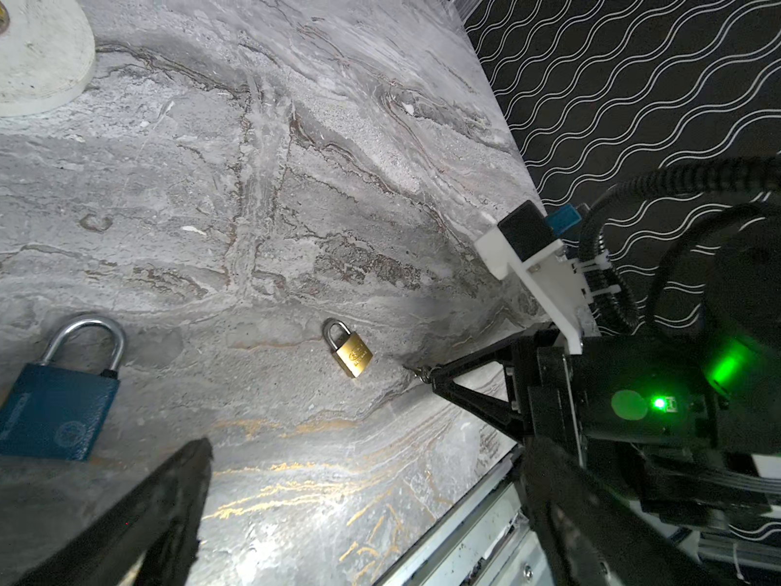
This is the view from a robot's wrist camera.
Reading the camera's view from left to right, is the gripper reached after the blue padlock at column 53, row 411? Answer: yes
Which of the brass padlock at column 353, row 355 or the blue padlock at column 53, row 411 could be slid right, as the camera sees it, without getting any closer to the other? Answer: the brass padlock
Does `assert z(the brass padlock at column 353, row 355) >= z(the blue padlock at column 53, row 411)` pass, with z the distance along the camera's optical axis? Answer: yes
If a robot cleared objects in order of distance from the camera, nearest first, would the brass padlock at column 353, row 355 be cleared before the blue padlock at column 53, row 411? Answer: no
